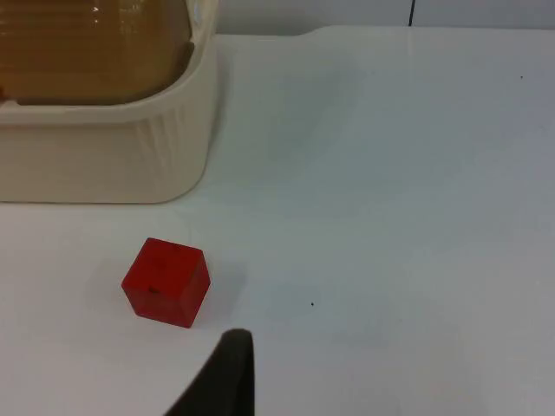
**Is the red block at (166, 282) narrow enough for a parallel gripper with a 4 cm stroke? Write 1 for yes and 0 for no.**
0

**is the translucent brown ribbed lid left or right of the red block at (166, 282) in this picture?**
Left.

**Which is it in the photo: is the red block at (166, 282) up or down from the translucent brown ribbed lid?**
Down.

